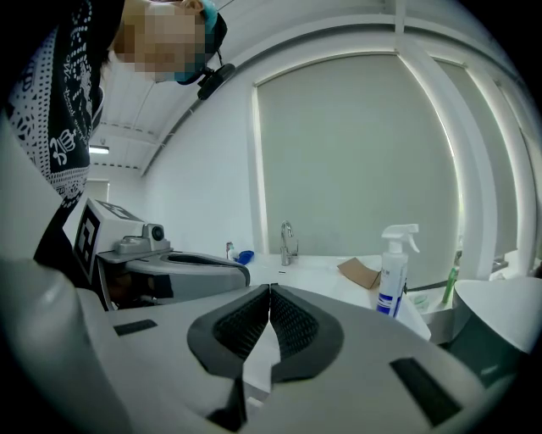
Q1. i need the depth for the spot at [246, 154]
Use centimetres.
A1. 89

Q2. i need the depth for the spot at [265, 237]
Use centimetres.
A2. 101

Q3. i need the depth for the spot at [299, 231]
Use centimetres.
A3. 92

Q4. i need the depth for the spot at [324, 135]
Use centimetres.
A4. 79

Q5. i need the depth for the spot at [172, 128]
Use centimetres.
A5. 148

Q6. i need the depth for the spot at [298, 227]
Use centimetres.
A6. 92

